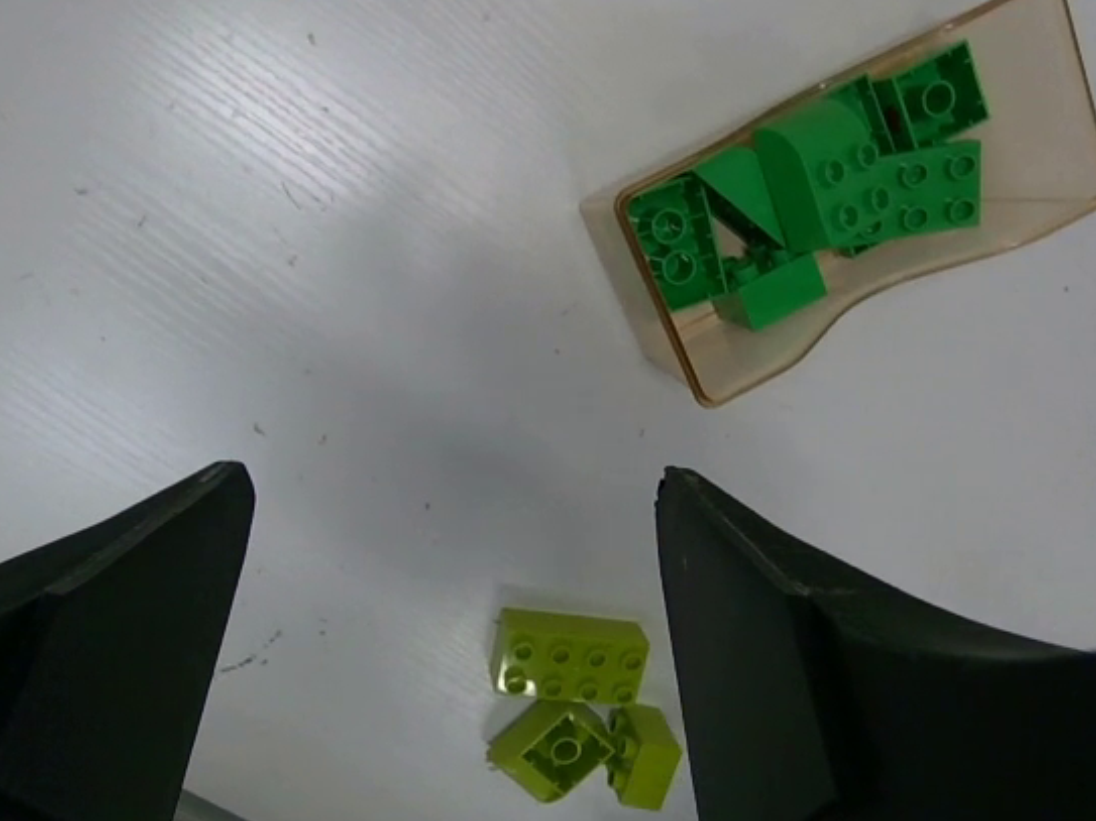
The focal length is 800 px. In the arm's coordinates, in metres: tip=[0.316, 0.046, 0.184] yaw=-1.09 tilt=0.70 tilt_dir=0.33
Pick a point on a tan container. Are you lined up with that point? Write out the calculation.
Tan container: at (1048, 176)
Spot straight below the gripper: (403, 356)
Gap right in the picture ~ 0.242 m
Gap up in the picture ~ 0.073 m
Picture right, in the arm's axes = (cos(yaw), sin(yaw)) = (cos(-1.09), sin(-1.09)) = (0.462, -0.887)
Picture up, in the arm's axes = (-sin(yaw), cos(yaw)) = (0.887, 0.462)
Move = gap right * picture right + gap up * picture up = 0.242 * (0.462, -0.887) + 0.073 * (0.887, 0.462) = (0.177, -0.181) m
New position = tip + move = (0.316, 0.046) + (0.177, -0.181) = (0.493, -0.135) m
Length of the move = sqrt(0.177**2 + (-0.181)**2) = 0.253 m
Lined up (within 0.02 m)? 0.253 >= 0.02, so no
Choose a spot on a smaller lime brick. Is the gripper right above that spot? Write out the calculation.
Smaller lime brick: at (550, 751)
Spot straight below the gripper: (403, 356)
Gap right in the picture ~ 0.062 m
Gap up in the picture ~ -0.172 m
Picture right, in the arm's axes = (cos(yaw), sin(yaw)) = (cos(-1.09), sin(-1.09)) = (0.462, -0.887)
Picture up, in the arm's axes = (-sin(yaw), cos(yaw)) = (0.887, 0.462)
Move = gap right * picture right + gap up * picture up = 0.062 * (0.462, -0.887) + (-0.172) * (0.887, 0.462) = (-0.124, -0.134) m
New position = tip + move = (0.316, 0.046) + (-0.124, -0.134) = (0.192, -0.088) m
Length of the move = sqrt((-0.124)**2 + (-0.134)**2) = 0.183 m
Lined up (within 0.02 m)? 0.183 >= 0.02, so no
